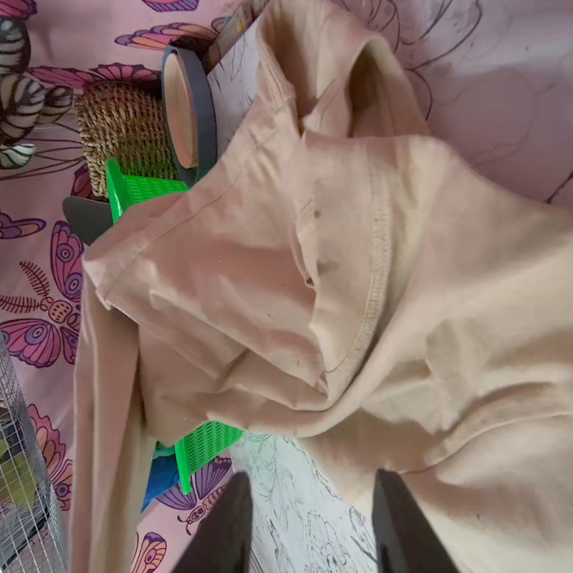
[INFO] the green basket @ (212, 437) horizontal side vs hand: left
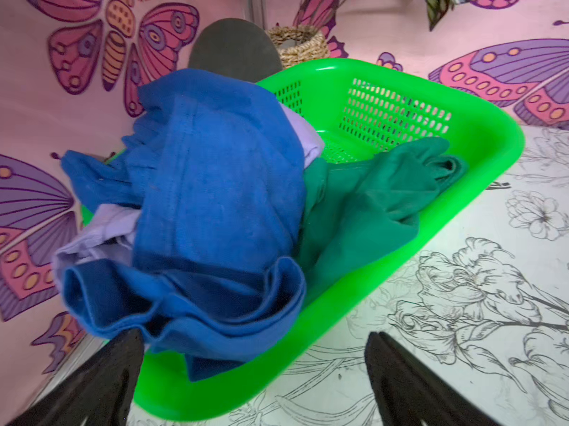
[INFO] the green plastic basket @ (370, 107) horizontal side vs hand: right
